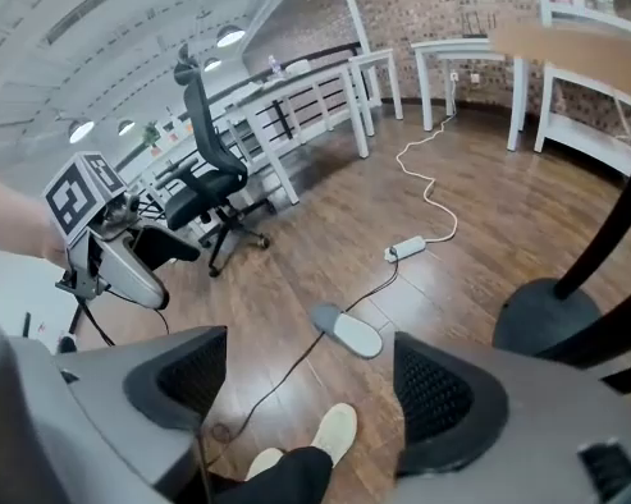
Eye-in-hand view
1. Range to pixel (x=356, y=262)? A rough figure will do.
958 mm
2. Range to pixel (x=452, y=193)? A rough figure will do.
983 mm
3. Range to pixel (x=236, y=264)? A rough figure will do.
1294 mm
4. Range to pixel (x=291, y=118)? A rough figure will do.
2002 mm
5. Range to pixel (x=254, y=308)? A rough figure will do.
1011 mm
